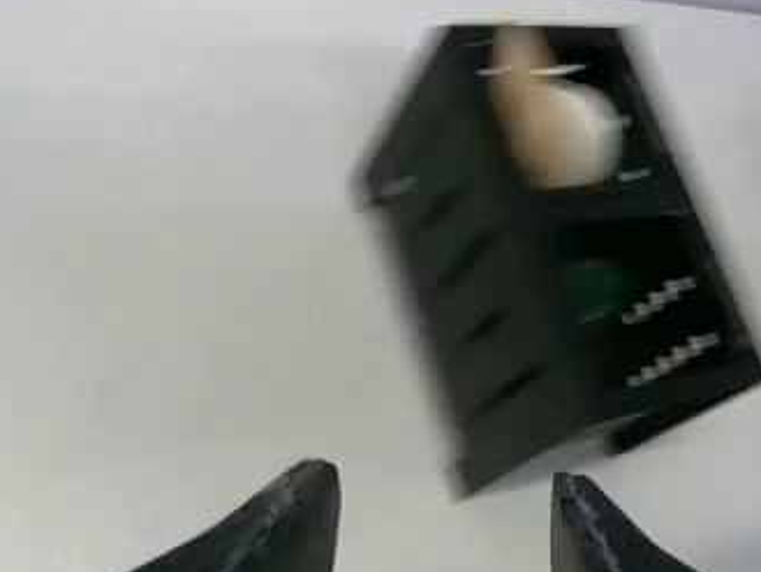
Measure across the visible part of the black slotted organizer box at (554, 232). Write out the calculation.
Real span ≈ 14.3 cm
Opposite edges: (403, 283), (684, 189)
Span in the image = √((684 - 403)² + (283 - 189)²) = 296 px
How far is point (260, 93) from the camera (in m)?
0.500
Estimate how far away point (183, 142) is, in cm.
47.0
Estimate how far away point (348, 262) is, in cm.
48.5
